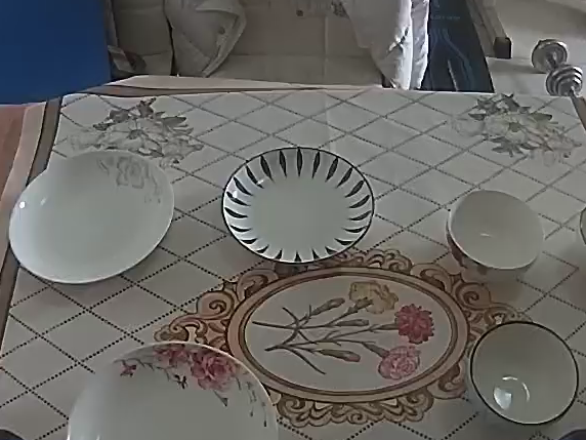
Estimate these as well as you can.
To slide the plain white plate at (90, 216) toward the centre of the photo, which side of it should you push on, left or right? Left
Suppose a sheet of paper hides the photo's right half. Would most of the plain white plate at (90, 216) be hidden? No
